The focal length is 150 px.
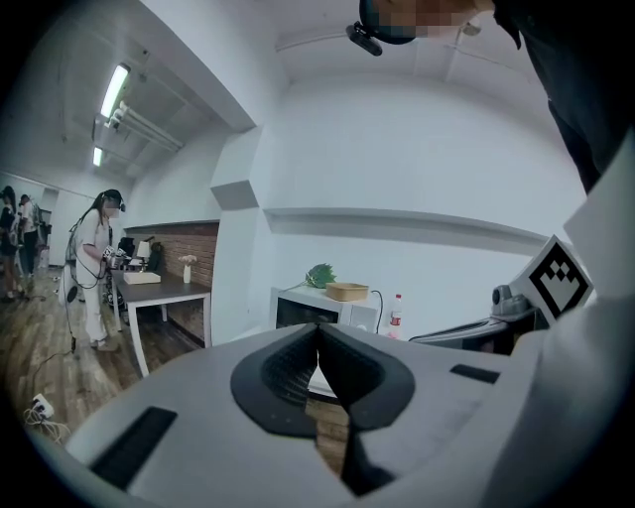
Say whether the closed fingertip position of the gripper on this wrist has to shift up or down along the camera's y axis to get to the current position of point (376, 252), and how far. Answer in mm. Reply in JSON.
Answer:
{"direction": "up", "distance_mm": 58}

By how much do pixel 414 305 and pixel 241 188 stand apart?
1.385m

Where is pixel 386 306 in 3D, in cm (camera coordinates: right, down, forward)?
(44.6, 34.1, 88.5)

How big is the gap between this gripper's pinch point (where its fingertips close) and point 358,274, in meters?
0.889

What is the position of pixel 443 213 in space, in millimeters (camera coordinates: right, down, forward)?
(729, -229, 705)

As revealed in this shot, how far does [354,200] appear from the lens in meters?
0.850

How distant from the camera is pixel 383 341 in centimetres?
7.6

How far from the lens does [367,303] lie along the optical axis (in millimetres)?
494

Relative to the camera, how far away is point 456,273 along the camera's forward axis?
0.774 meters

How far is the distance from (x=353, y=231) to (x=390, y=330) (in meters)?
0.678

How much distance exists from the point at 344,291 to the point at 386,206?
1.918ft

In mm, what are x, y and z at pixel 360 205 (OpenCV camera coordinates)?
(255, -279, 838)

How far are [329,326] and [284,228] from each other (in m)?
1.094

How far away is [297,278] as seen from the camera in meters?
1.071

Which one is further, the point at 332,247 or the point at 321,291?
the point at 332,247

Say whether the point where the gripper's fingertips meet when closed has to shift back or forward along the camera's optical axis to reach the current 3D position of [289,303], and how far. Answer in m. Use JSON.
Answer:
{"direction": "forward", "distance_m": 0.467}

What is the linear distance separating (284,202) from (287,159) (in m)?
0.368

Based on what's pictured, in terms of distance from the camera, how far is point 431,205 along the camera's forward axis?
72.7 centimetres

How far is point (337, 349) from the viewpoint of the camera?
3.28 inches

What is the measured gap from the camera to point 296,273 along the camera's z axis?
107.6cm

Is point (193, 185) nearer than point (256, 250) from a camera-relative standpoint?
No

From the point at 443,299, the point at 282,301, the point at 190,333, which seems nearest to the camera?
the point at 282,301

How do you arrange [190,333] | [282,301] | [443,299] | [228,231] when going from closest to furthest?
1. [282,301]
2. [443,299]
3. [228,231]
4. [190,333]

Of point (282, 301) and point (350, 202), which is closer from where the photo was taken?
point (282, 301)

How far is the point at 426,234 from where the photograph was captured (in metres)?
0.855

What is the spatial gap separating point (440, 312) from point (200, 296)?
1.937 m

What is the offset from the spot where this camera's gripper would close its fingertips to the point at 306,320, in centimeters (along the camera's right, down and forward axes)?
(-5.0, 20.5, 42.9)
